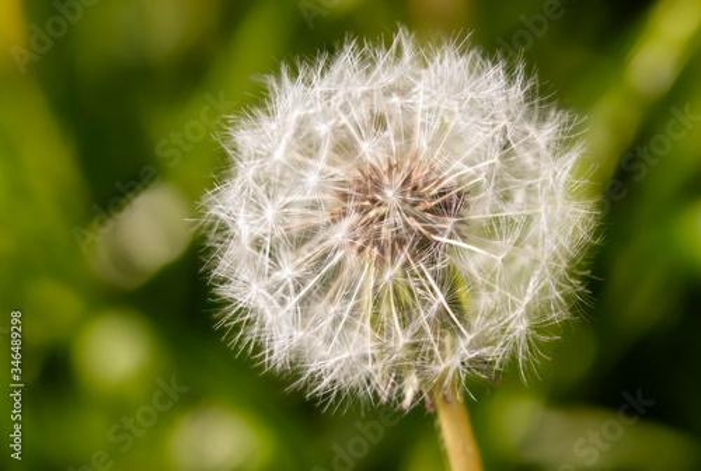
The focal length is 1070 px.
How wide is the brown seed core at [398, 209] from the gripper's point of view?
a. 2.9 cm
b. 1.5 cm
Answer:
b.
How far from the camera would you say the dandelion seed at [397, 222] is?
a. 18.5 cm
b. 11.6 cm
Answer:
b.
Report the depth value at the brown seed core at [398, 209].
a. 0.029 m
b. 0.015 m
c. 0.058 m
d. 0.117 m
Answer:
d.
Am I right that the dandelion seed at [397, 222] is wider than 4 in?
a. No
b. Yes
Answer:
a.
